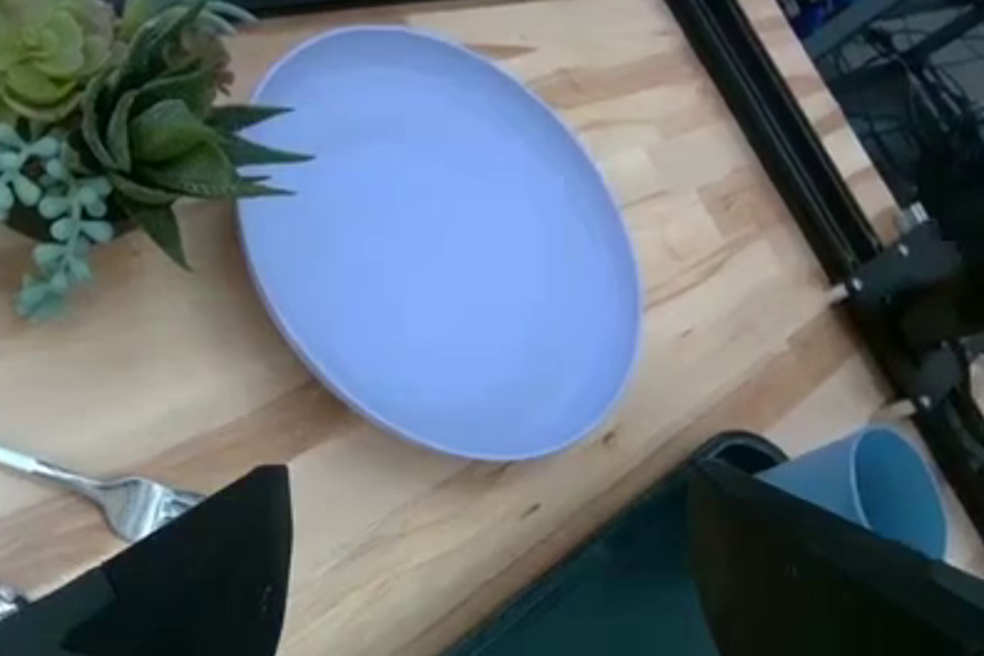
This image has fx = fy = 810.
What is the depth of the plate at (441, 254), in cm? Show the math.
Physical size ≈ 25.0 cm
Edges: (265, 74), (604, 413)
Apparent size = √((604 − 265)² + (413 − 74)²) = 479 px
Distance = focal length × physical size ÷ apparent size = 810 × 25.0 ÷ 479 = 42.3 cm
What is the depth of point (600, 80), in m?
0.599
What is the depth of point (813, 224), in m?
0.676
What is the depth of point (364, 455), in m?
0.388
